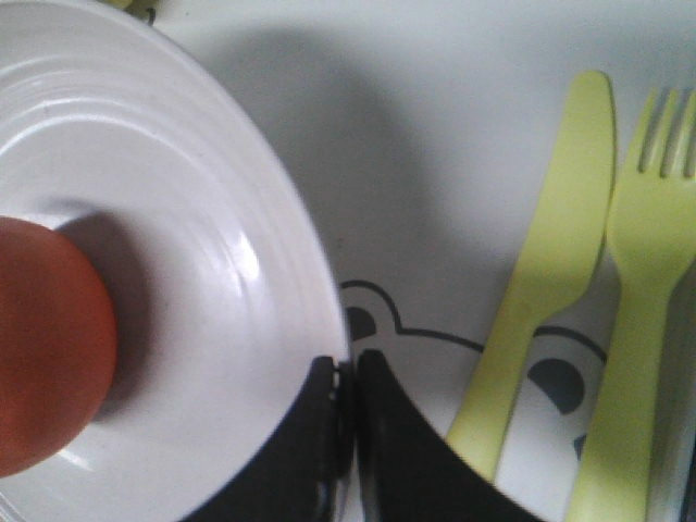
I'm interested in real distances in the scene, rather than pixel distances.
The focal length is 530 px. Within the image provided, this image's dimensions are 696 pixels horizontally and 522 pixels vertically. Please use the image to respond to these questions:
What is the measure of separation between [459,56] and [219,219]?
104 mm

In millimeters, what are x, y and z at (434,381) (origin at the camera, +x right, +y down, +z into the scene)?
(30, 45, 181)

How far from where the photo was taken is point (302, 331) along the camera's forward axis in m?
0.14

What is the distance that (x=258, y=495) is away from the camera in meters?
0.07

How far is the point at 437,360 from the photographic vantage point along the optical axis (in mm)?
181

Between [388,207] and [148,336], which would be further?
[388,207]

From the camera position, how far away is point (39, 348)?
13.7cm

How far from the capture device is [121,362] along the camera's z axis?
0.17 meters

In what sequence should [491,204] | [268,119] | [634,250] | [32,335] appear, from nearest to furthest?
[32,335] < [634,250] < [491,204] < [268,119]

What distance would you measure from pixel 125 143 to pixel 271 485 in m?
0.12

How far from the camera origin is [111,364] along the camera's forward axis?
0.16 m

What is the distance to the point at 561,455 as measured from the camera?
16.4 cm

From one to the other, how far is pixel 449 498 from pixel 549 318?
0.12 meters

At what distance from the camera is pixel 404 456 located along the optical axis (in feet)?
0.24

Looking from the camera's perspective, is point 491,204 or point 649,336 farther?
point 491,204

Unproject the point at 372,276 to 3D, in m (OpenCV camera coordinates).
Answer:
(0.010, 0.010, 0.193)

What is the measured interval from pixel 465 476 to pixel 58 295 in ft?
0.40

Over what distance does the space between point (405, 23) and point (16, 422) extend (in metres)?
0.17

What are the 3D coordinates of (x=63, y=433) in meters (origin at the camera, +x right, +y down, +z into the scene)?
(-0.075, 0.050, 0.145)

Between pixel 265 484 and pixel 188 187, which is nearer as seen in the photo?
pixel 265 484

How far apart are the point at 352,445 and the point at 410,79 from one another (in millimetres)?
136

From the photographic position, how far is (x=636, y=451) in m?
0.15

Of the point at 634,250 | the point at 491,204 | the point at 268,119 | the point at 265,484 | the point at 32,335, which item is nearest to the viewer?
the point at 265,484
